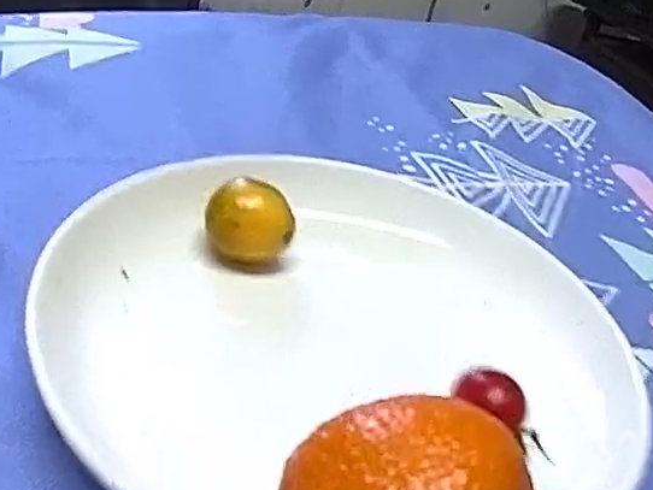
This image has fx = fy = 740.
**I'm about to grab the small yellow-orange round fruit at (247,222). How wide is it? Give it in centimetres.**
I'd put it at 4 centimetres.

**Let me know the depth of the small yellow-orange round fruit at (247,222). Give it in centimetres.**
Estimated at 32 centimetres.

